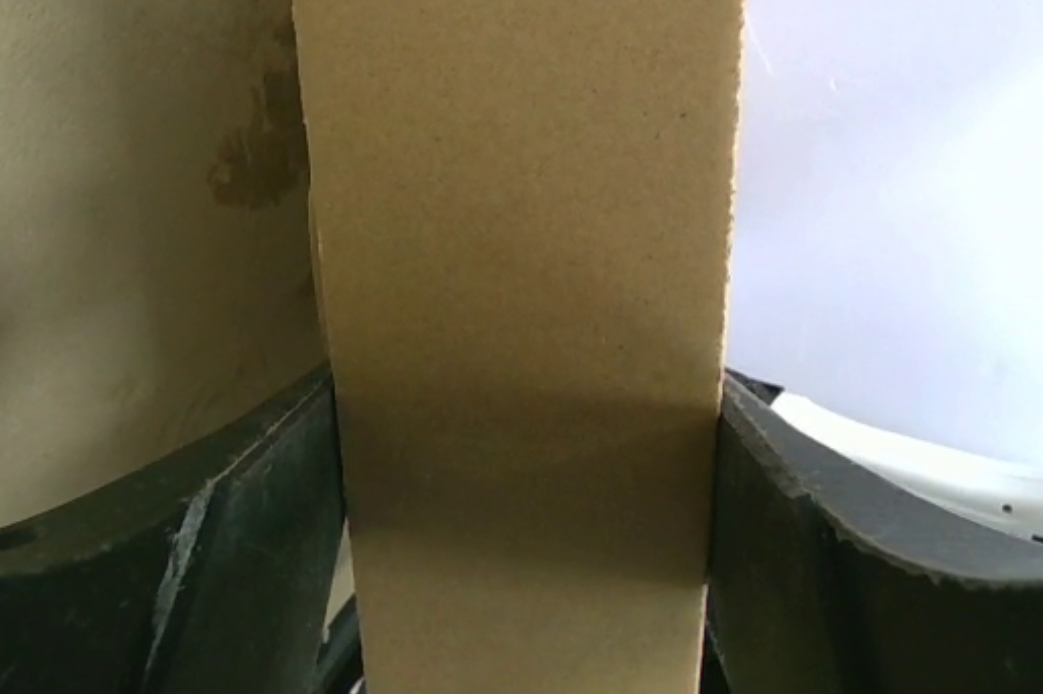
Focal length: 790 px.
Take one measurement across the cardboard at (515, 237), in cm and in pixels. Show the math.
Real span ≈ 5.9 cm
Edges: (319, 237), (729, 237)
Span in pixels = 729 - 319 = 410 px
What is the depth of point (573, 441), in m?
0.12
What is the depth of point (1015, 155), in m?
0.74
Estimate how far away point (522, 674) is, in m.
0.14
